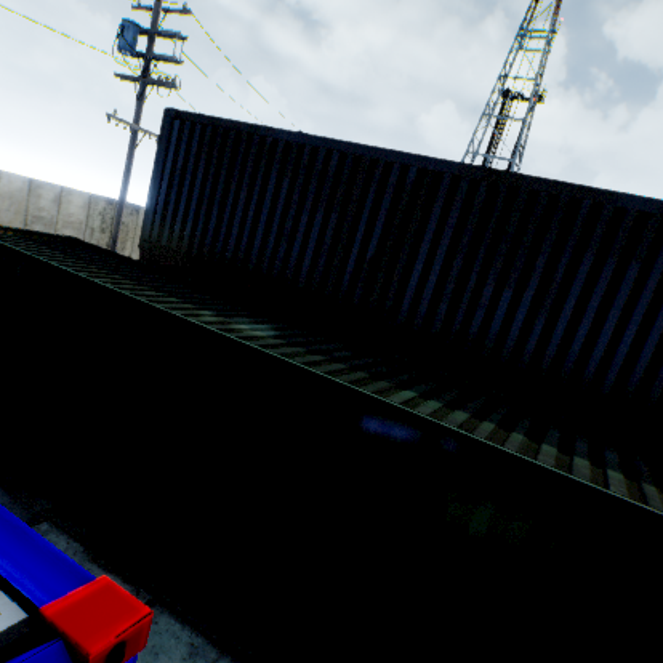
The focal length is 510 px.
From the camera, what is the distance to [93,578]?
5.01 feet

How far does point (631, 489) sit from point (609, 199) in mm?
4606

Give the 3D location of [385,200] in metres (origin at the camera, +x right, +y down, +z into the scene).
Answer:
(0.90, -2.21, 9.05)

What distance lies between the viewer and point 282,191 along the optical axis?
993 centimetres

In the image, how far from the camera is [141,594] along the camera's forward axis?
541cm

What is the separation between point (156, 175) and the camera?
36.8 ft

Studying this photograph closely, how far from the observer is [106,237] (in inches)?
828

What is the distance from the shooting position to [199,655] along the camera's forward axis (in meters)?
4.85

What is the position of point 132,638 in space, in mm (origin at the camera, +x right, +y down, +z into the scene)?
(-578, 887, 1393)

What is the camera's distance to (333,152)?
945 cm

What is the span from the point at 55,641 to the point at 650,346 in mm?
8053

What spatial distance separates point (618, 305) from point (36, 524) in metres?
8.37

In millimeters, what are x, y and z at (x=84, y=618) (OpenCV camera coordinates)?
(-697, 808, 1353)

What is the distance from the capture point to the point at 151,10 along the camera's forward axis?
15.4m

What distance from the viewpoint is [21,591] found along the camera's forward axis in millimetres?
1397

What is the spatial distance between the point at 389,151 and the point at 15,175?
14312 mm

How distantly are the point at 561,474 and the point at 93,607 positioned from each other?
361 cm
